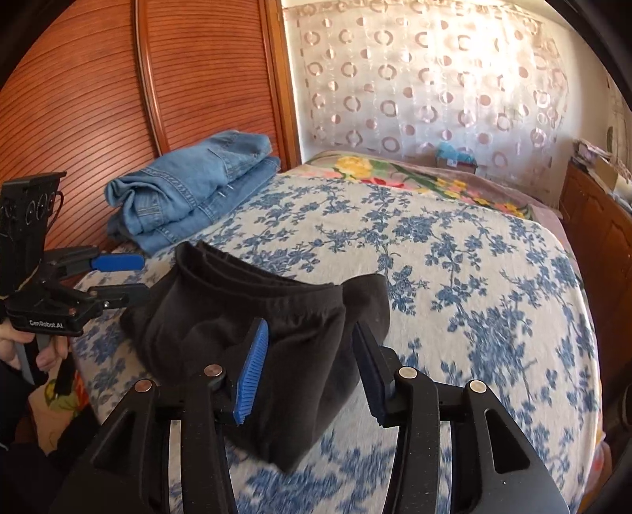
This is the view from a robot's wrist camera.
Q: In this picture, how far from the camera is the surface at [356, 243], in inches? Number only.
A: 10.6
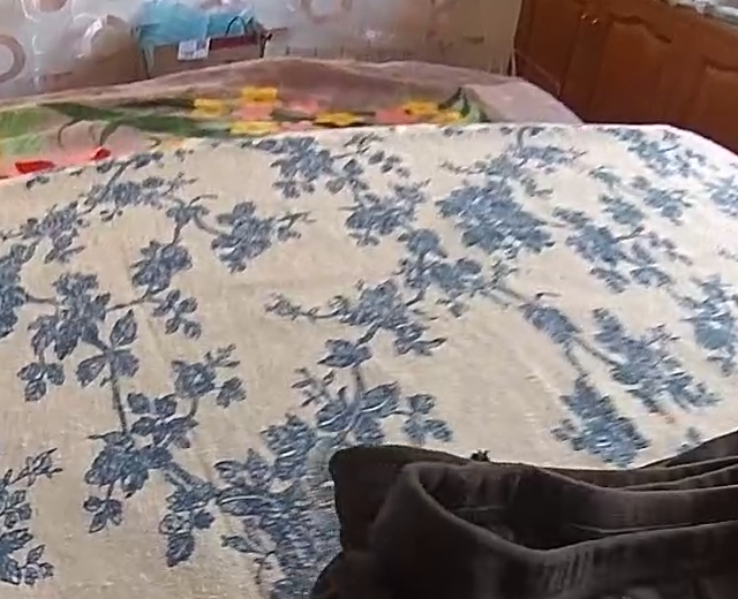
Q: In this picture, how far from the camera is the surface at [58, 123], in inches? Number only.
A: 43.5
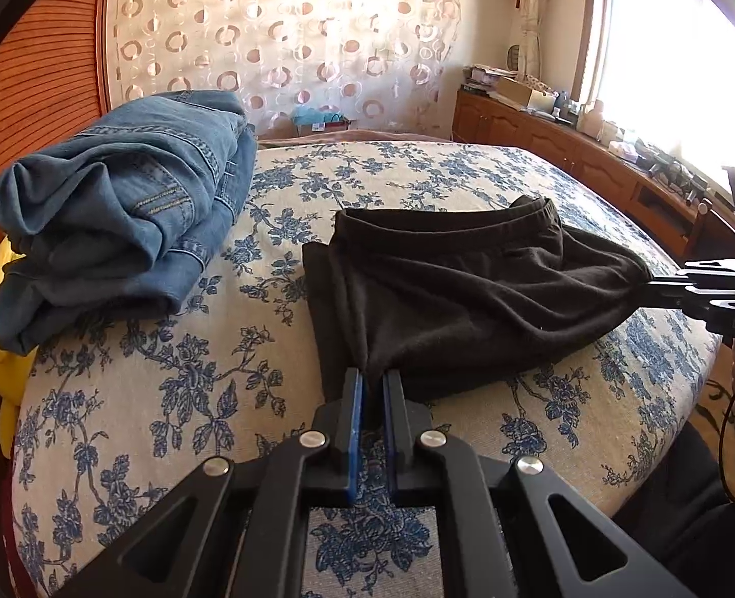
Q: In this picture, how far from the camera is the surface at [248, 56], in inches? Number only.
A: 53.8
